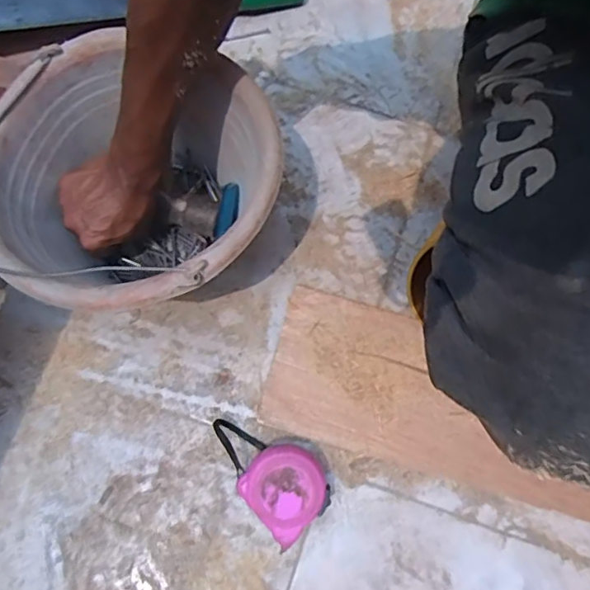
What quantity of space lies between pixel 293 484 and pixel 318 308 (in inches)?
7.06

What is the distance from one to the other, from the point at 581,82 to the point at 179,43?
0.258m

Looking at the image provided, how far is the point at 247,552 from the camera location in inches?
21.49

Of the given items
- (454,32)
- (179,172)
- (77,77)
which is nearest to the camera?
(77,77)

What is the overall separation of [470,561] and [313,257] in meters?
0.347

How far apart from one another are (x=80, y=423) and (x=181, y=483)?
4.80 inches

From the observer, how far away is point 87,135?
556mm

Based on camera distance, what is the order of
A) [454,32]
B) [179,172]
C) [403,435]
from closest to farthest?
[403,435] < [179,172] < [454,32]

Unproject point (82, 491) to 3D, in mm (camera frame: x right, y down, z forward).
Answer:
(-215, 198, 558)

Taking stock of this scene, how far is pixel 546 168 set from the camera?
25.8cm

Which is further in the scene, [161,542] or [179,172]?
[179,172]

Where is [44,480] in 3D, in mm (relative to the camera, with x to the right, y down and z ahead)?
(-254, 188, 559)

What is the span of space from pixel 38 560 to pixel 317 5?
2.286 ft

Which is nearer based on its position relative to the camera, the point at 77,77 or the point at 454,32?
the point at 77,77

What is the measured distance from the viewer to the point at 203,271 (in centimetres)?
43.2

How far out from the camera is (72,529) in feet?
1.803

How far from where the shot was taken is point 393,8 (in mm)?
690

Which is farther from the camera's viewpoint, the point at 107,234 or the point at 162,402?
the point at 162,402

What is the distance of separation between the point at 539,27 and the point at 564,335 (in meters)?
0.258

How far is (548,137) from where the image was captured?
27.3 cm

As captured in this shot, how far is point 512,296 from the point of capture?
0.742 feet

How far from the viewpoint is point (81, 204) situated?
1.690 feet

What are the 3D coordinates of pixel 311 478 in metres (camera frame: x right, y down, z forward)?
(0.015, 0.173, 0.525)
